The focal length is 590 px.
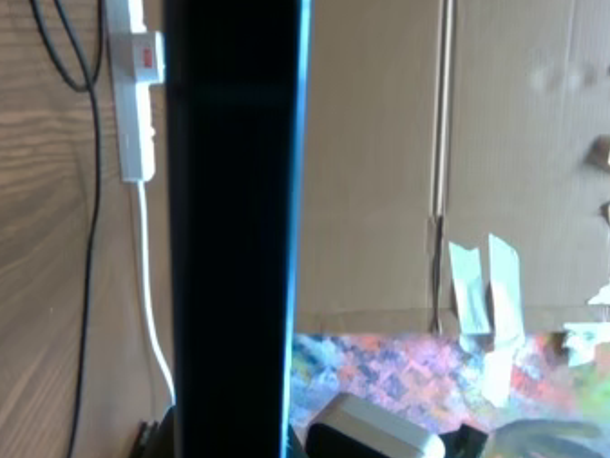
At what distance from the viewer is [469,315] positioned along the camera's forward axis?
1.095m

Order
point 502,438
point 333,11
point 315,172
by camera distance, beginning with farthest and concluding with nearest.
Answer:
point 502,438 > point 315,172 > point 333,11

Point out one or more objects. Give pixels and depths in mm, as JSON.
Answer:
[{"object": "socket", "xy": [131, 66], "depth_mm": 561}]

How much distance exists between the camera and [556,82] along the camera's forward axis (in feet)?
3.250

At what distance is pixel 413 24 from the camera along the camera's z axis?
3.124 feet

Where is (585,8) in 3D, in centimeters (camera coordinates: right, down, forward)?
(43.1, -34.3, 96.3)

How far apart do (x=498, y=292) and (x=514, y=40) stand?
42.6cm

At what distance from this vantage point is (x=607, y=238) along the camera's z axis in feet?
3.518

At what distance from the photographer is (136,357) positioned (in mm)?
635

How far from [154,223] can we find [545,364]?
0.786 metres

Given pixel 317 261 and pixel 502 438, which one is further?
pixel 502 438

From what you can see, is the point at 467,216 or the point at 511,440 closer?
the point at 467,216

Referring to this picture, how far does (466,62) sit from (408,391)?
59.9cm

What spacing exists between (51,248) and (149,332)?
0.314 m

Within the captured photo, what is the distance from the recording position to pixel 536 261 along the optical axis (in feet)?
3.523

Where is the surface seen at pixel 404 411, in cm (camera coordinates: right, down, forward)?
(18.6, 34.9, 114.9)

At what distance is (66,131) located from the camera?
434 millimetres

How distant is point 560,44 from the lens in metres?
0.975
